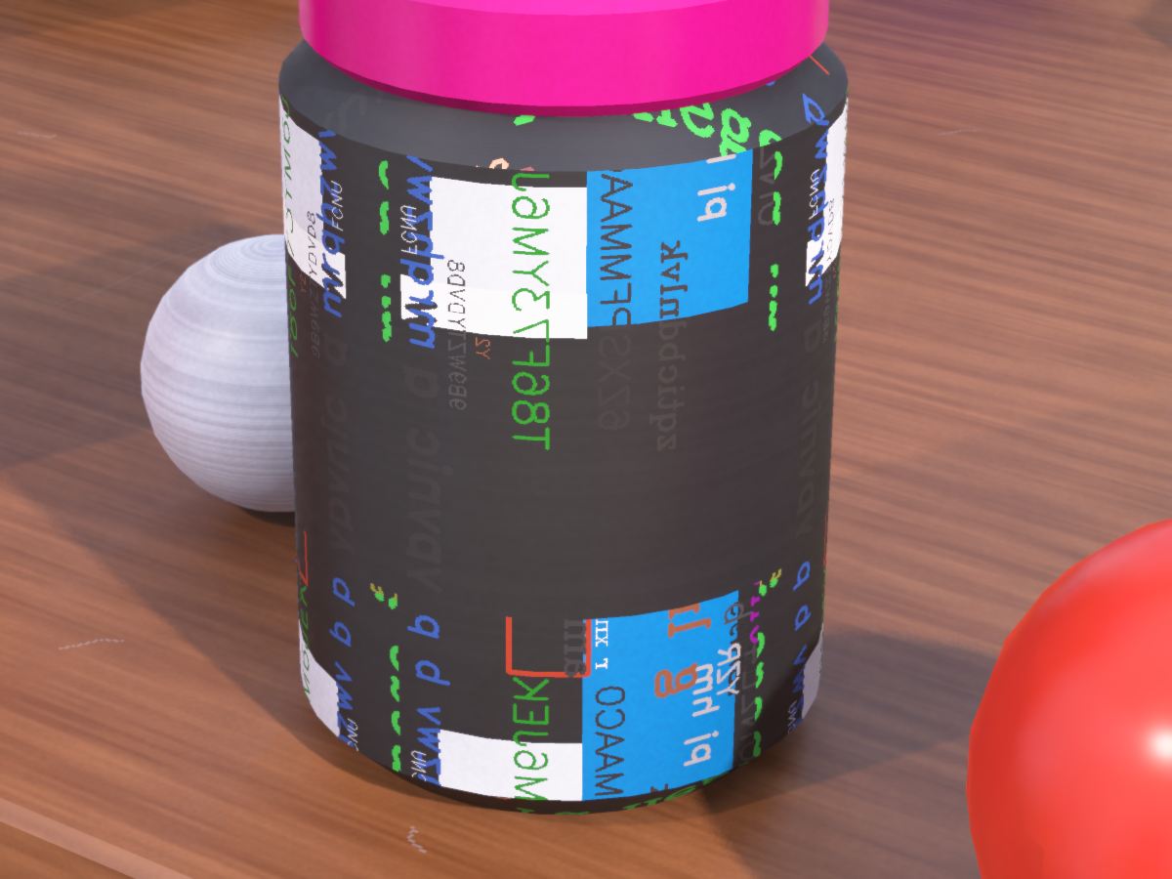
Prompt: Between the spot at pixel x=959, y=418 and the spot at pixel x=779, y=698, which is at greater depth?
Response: the spot at pixel x=959, y=418

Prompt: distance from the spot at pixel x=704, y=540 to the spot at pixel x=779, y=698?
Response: roughly 3 centimeters

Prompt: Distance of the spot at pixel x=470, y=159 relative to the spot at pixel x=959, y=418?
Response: roughly 17 centimeters

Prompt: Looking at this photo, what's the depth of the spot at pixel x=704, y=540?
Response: roughly 38 centimeters

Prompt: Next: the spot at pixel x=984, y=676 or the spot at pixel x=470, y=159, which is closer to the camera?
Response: the spot at pixel x=470, y=159

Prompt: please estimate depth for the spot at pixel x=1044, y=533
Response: roughly 48 centimeters

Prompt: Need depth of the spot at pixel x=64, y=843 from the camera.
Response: roughly 40 centimeters

